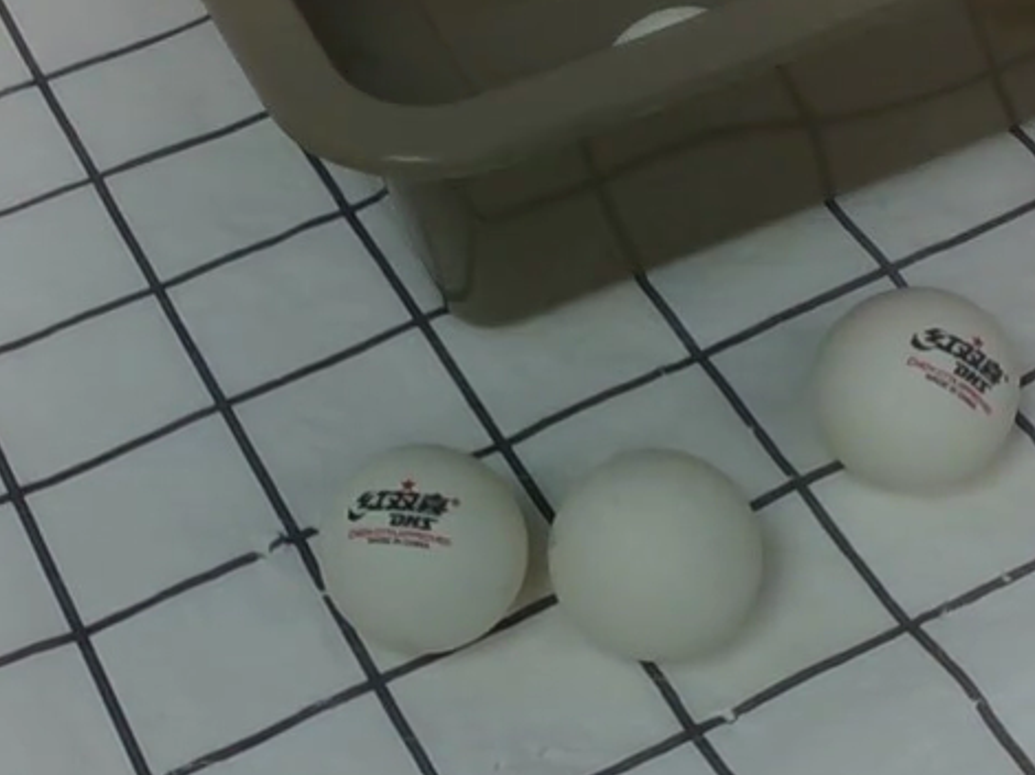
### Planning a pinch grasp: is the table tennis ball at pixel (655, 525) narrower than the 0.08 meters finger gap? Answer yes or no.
Yes

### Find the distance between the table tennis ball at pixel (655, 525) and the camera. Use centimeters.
Approx. 35.6 centimeters

